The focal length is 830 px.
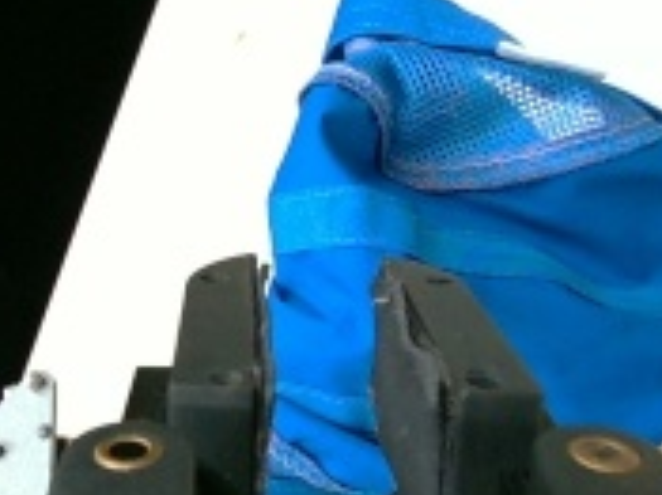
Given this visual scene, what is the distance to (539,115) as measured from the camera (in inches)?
6.85

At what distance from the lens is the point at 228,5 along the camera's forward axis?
0.55m

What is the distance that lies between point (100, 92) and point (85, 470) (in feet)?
4.31

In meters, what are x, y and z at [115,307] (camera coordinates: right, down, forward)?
(-0.146, 0.041, 0.542)

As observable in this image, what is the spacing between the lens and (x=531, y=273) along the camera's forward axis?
17.5cm

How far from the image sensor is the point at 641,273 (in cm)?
18.8

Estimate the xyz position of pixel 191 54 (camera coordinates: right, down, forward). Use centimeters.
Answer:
(-9.7, -13.1, 55.9)

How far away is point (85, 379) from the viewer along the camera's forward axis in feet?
1.78

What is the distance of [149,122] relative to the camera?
56.9 centimetres

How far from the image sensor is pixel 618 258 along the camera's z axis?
0.607 feet

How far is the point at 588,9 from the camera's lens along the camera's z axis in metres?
0.38

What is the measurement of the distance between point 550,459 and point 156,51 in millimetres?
558

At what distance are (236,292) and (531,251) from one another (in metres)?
0.09

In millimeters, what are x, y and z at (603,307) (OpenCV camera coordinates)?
(57, 13, 181)

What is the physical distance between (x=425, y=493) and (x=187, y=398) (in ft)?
0.09

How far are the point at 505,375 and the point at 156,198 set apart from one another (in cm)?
48.5

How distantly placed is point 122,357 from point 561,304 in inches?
15.63

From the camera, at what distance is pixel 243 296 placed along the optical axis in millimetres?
97

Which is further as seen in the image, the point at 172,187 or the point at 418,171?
the point at 172,187
